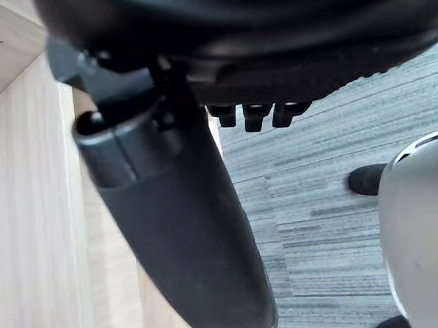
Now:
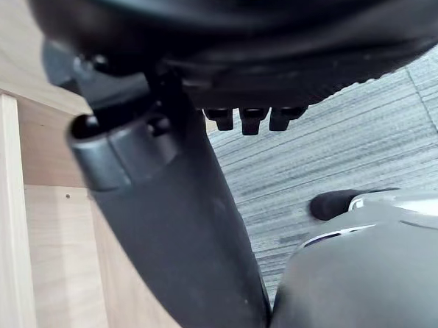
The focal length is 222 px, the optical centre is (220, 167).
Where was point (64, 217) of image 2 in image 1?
hidden
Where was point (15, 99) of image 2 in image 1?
hidden
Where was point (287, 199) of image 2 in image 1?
[323, 171]
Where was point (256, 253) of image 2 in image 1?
[285, 224]
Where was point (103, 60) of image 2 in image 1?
on the gripper
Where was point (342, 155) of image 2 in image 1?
[391, 125]
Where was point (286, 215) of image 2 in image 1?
[321, 187]
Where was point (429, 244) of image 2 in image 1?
out of view
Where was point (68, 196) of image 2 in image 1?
hidden
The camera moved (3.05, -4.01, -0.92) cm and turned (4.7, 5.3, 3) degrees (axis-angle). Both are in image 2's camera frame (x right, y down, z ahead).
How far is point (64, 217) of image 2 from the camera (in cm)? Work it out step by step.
In image 1: hidden, so can't triangulate
Estimated depth ≈ 64.8 cm
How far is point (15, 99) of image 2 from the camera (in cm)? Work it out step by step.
In image 1: hidden, so can't triangulate
Estimated depth ≈ 29.6 cm
